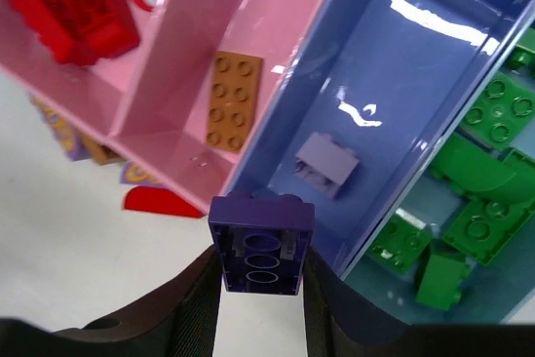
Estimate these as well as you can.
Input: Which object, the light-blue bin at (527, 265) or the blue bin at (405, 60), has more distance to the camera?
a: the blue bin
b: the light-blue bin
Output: a
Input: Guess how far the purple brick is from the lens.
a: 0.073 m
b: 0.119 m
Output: b
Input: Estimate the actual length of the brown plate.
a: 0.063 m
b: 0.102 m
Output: a
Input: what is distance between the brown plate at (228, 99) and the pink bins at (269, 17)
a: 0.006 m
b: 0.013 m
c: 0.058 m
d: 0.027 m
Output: c
